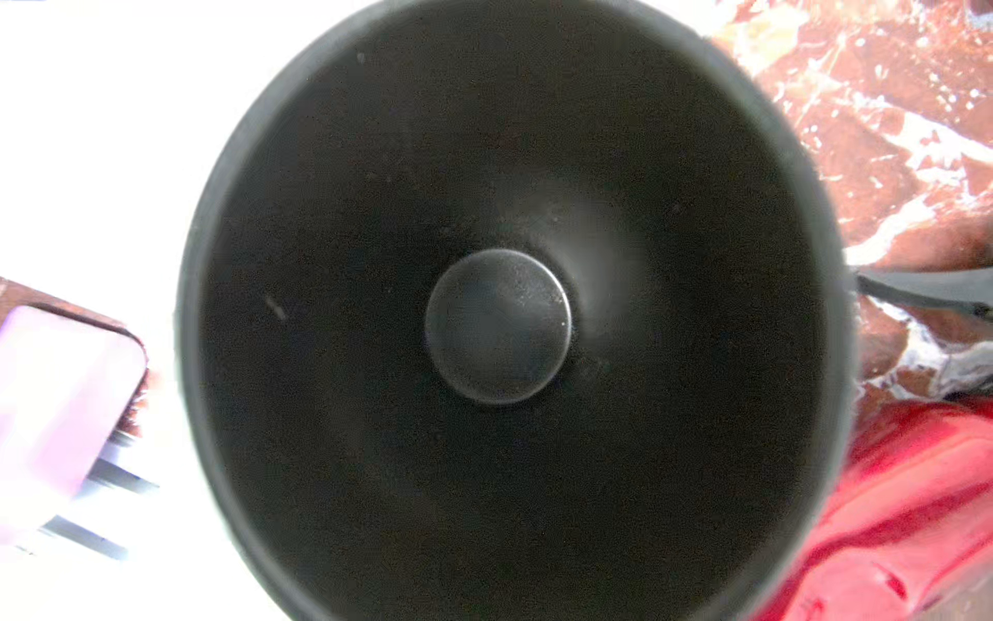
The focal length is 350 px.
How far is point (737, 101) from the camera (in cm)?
4.6
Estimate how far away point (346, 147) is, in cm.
6.1
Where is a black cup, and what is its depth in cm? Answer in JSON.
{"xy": [515, 313], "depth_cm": 13.7}
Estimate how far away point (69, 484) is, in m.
0.144
